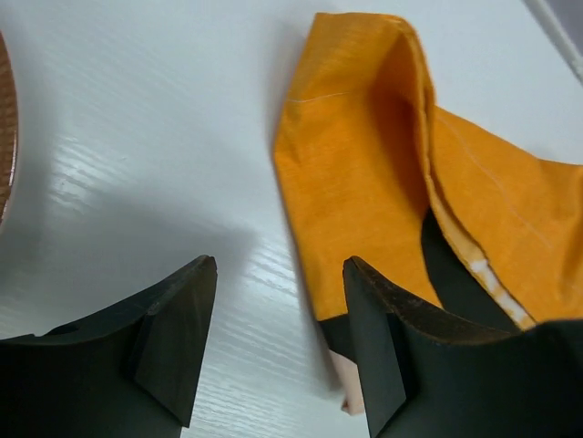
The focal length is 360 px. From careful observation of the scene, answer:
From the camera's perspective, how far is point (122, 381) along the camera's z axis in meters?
0.069

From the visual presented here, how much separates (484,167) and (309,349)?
18.9 centimetres

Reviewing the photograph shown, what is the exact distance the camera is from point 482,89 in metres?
0.284

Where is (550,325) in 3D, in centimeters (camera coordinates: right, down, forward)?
(2.6, 1.0, 3.6)

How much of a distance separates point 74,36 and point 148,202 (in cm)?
7.8

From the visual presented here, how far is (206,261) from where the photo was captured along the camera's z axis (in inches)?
5.43

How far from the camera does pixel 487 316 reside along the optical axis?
0.269 meters

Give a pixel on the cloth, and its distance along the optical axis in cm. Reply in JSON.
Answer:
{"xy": [364, 182], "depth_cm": 22.5}

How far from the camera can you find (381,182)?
0.231 metres

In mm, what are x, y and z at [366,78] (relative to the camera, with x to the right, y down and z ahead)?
(41, -82, 201)

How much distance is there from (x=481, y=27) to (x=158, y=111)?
0.871ft

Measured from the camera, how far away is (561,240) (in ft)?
1.022

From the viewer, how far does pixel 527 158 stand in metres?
0.289

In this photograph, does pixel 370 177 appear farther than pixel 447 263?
No

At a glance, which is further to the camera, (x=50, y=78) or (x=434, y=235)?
(x=434, y=235)

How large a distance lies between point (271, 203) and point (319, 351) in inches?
3.66

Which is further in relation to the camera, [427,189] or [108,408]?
[427,189]

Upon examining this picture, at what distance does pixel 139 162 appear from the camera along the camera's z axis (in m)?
0.167
